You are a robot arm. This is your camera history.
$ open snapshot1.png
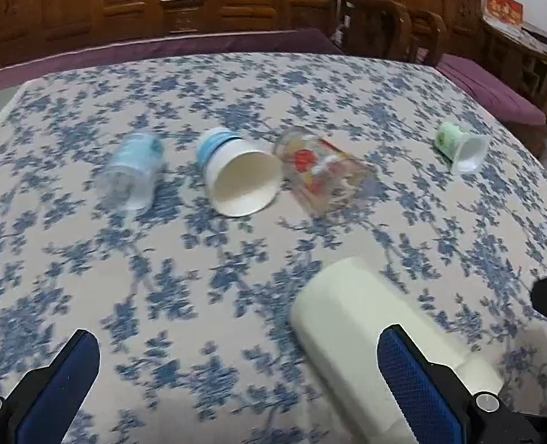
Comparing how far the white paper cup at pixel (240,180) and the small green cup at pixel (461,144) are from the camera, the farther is the small green cup.
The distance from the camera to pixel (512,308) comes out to 29.0 cm.
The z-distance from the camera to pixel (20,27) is 95.1 cm.
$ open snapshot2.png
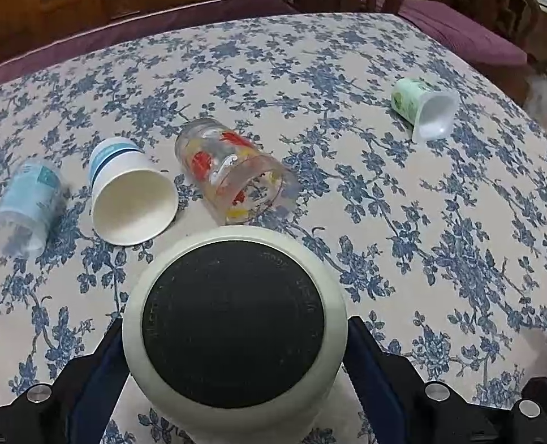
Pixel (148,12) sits 100.3 cm from the camera.
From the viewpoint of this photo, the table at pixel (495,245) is 28.0 cm away.
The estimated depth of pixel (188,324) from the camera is 9.5 cm.
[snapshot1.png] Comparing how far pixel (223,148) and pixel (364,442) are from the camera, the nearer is pixel (364,442).
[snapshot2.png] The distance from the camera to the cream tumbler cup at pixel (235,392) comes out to 8.4 cm.
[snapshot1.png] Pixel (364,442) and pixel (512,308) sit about 21.3 cm from each other.
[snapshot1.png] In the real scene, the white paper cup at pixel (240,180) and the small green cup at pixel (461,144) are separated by 30.4 cm, point to point.
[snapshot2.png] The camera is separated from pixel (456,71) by 50.2 cm.
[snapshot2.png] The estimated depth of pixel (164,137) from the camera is 36.1 cm.
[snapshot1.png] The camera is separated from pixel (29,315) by 23.5 cm.
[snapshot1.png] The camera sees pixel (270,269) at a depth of 30.0 cm.
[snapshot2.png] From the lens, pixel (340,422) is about 19.2 cm away.
